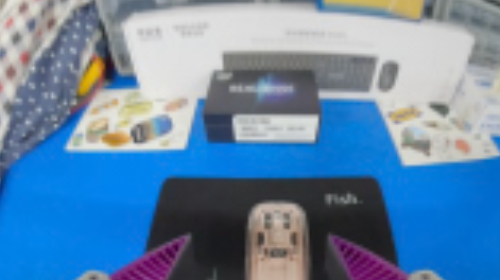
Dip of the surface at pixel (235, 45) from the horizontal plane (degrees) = 88°
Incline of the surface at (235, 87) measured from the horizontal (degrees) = 4°
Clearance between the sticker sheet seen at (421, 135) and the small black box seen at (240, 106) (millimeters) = 114 millimetres
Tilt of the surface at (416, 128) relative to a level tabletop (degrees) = 1°
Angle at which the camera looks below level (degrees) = 46°
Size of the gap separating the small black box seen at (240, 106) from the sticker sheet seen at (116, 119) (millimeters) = 36 millimetres
